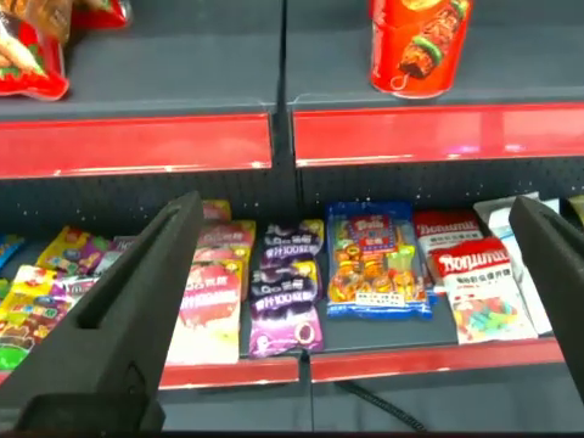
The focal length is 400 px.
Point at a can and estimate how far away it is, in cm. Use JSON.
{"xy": [417, 48], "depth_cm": 27.0}
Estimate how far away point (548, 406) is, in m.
0.937
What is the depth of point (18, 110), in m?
0.284
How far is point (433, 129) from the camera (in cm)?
29.1
